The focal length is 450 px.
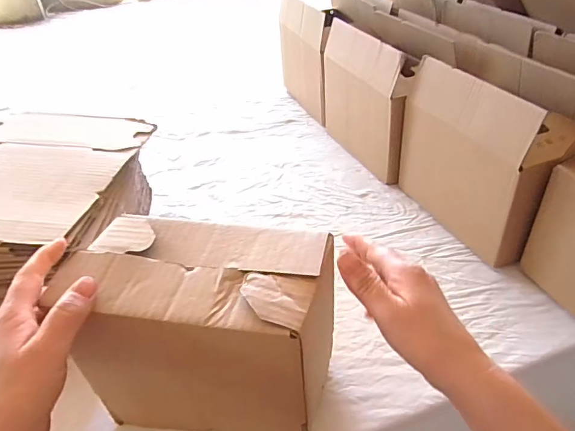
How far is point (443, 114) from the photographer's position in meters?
0.602

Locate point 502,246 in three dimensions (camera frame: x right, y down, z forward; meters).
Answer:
(0.279, 0.040, 0.566)

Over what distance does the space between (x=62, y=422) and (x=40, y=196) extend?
0.251m

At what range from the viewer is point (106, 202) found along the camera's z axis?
544 millimetres

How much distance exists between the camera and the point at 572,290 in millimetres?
508

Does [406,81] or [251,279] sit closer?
[251,279]

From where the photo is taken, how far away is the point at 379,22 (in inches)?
33.33

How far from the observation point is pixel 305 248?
1.163 feet

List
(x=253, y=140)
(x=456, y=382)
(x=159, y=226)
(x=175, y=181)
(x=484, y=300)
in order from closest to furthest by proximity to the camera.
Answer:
(x=456, y=382) < (x=159, y=226) < (x=484, y=300) < (x=175, y=181) < (x=253, y=140)

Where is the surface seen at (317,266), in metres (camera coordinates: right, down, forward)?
(0.023, 0.039, 0.340)

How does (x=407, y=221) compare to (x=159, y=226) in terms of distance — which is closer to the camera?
(x=159, y=226)

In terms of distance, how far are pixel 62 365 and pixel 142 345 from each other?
0.067 metres

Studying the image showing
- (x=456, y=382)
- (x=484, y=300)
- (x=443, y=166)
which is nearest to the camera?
(x=456, y=382)

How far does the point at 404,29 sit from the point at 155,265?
2.118 ft

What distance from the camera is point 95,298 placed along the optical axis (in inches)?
12.92

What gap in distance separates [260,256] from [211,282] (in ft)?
0.143

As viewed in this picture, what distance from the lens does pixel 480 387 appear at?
0.911 ft

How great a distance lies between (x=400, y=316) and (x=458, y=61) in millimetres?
553

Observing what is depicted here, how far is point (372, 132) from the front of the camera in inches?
29.72

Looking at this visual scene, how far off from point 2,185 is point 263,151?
442 mm

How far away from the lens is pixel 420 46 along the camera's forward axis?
0.756 meters

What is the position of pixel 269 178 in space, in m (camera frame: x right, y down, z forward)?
(-0.030, -0.065, 0.795)
